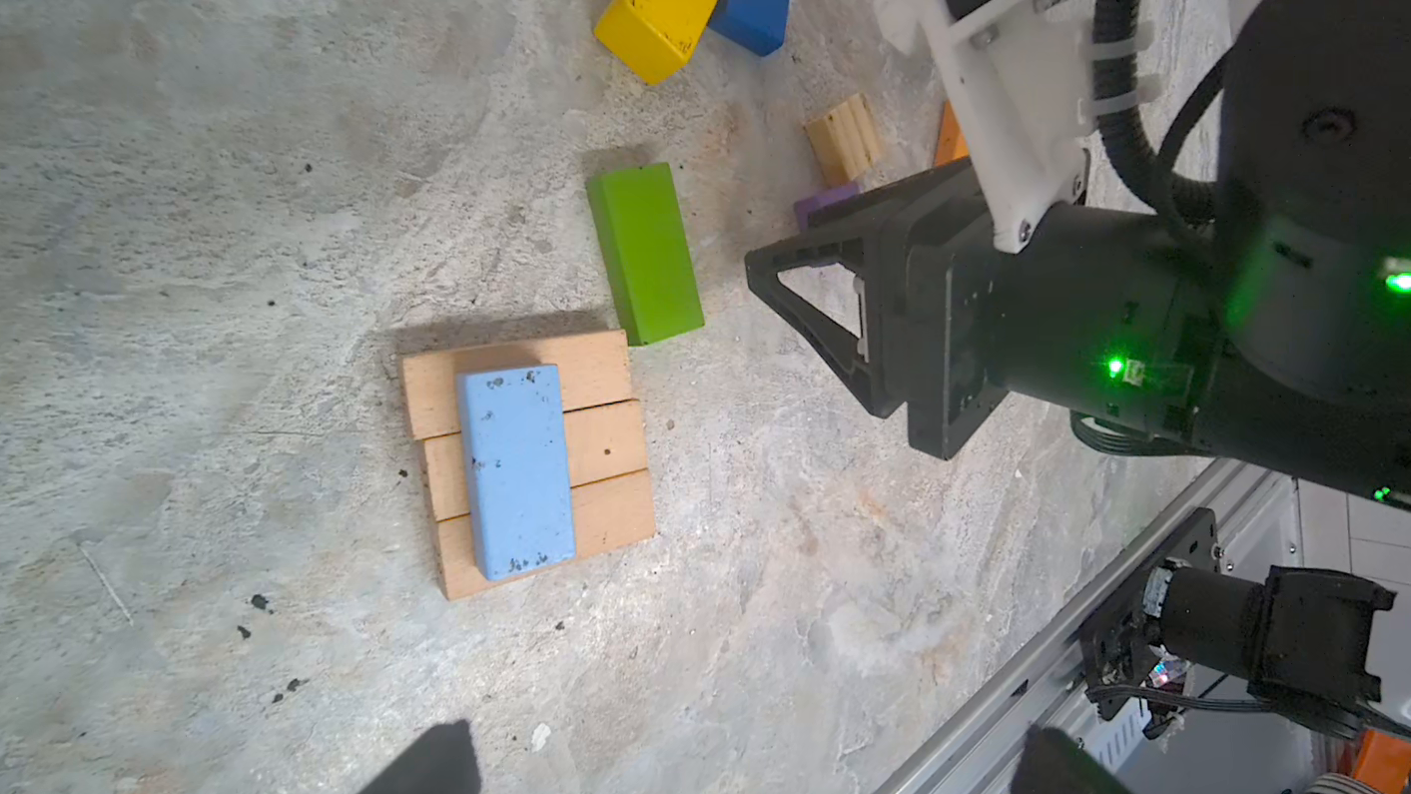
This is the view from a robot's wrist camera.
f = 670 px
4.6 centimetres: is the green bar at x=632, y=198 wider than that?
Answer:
No.
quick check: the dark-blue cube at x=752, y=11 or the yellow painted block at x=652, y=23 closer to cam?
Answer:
The yellow painted block.
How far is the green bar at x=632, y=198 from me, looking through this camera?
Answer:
Approx. 24.5 centimetres.
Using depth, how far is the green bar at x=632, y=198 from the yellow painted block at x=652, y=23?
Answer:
Approx. 5.6 centimetres.
